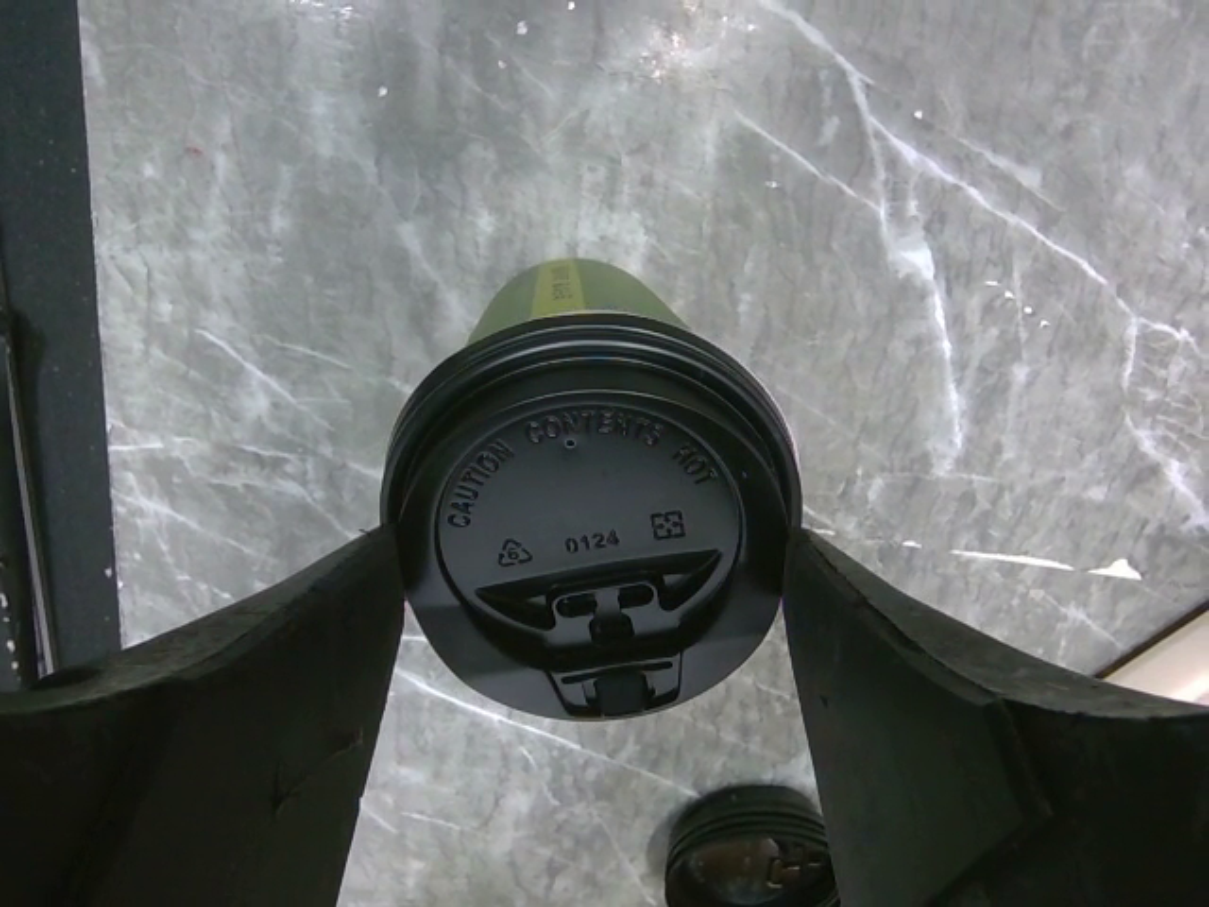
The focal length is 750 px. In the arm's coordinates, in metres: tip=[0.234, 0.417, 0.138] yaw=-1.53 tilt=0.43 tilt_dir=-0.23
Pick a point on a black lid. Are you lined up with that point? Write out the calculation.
Black lid: at (590, 492)
Where the gripper would land: (592, 541)
Error right in the image ≈ 0.000 m
Error up in the image ≈ 0.014 m
Image right, in the arm's axes = (cos(yaw), sin(yaw)) = (cos(-1.53), sin(-1.53)) = (0.041, -0.999)
Image up, in the arm's axes = (-sin(yaw), cos(yaw)) = (0.999, 0.041)
Move = error right · image right + error up · image up = 0.000 · (0.041, -0.999) + 0.014 · (0.999, 0.041) = (0.014, 0.001) m
New position = tip + move = (0.234, 0.417) + (0.014, 0.001) = (0.248, 0.418) m
Length of the move = √(0.014² + 0.001²) = 0.014 m
Lined up (within 0.02 m)? 0.014 < 0.02, so yes
